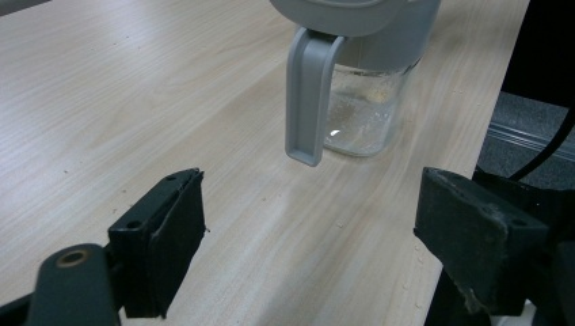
In this image, which is closer: the point at x=427, y=74 or the jar at pixel x=369, y=102? The jar at pixel x=369, y=102 is closer.
Check the photo: how much farther is the point at x=258, y=55 than the point at x=270, y=208? My estimate is 12.4 cm.
From this vantage point, how far off is the point at x=467, y=12? I'd say 36.9 cm.
Estimate the real-world distance between the point at x=258, y=55 and the jar at pixel x=369, y=102. Somewhere around 17.2 cm.
The point at x=21, y=158 closer than 10 cm to the lens? (yes/no) no
camera to the point at x=370, y=124 longer than camera to the point at x=483, y=56? (yes/no) no
